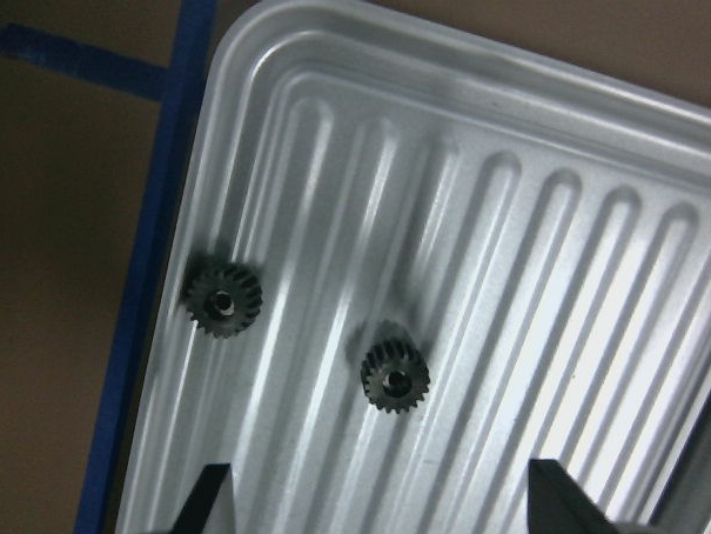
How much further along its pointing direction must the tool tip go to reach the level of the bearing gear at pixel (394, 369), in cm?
about 1.5 cm

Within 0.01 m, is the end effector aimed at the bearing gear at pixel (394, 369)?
no

